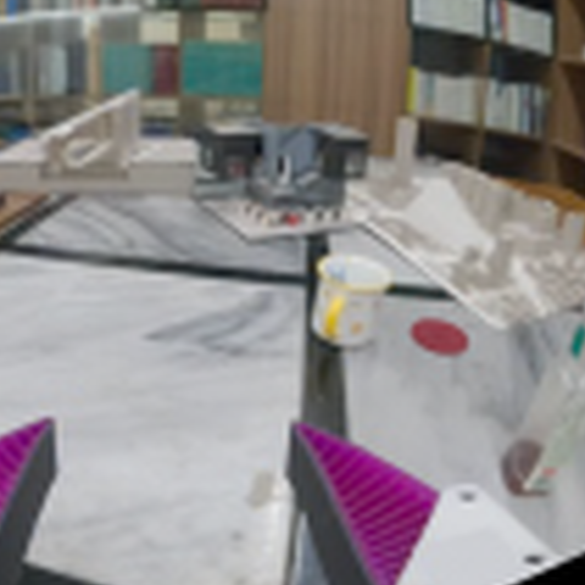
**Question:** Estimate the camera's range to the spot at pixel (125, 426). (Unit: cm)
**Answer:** Roughly 45.2 centimeters from the viewpoint.

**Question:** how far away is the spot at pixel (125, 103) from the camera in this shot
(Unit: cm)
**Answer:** I'd estimate 106.7 centimeters.

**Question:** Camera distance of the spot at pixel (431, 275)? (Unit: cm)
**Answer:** Maybe 85.8 centimeters.

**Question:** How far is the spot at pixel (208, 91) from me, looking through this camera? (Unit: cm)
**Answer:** Its depth is about 238.9 centimeters.

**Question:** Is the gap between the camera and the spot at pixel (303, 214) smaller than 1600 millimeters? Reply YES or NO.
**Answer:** YES

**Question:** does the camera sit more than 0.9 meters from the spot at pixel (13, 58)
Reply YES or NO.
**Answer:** YES

